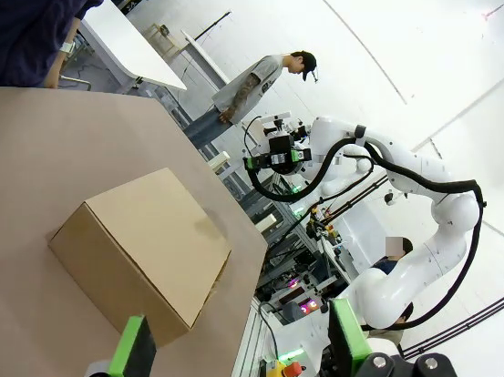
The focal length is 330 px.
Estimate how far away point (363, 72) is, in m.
3.548
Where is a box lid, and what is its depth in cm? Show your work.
Location: (153, 218)
Endpoints: (125, 184), (210, 287)
Size in pixels = √((210 - 125)² + (287 - 184)²) = 134 px
Actual size ≈ 17.7 cm
Depth = focal length × actual size / size in pixels = 330 × 17.7 / 134 = 43.6 cm
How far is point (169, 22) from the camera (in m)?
3.982
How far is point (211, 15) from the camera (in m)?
3.825
